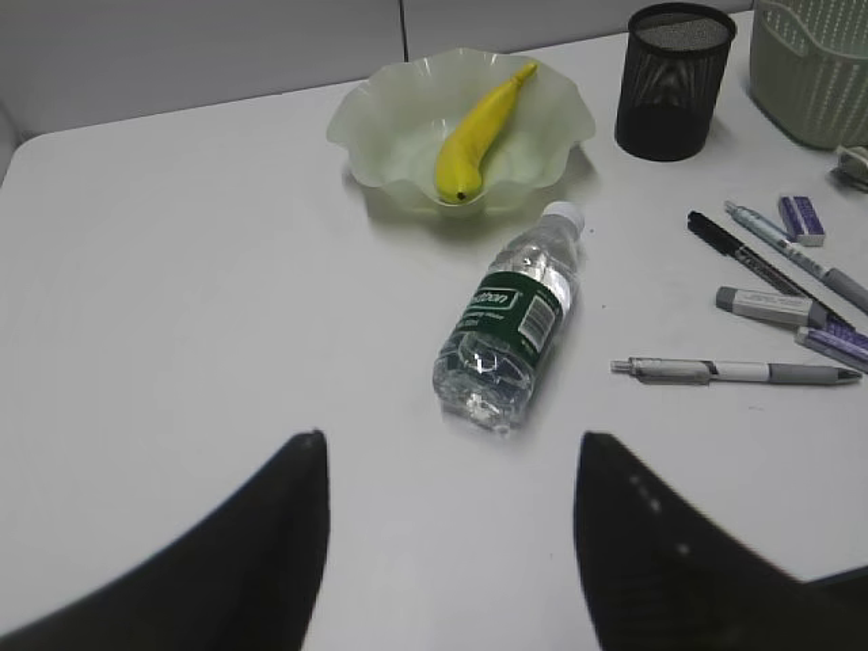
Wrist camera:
Query: Which way would a fan aimed from the bottle located at (486, 365) at the black pen located at (727, 244) push the air, left or right as seen by the camera?
Result: right
Query: A robot computes the horizontal offset from the black pen located at (727, 244) to the bottle located at (486, 365) in image pixels, with x increasing rightward. Is that offset positive or negative?
Result: negative
Query: If the white-and-grey click pen located at (648, 369) had been mistakenly moved to exactly where the banana is, which way would it need to go back in the image, left or right?
Result: right
Query: Say the white-and-grey click pen located at (648, 369) is blown rightward. Does it drift toward the edge or the middle of the image?
Result: the edge
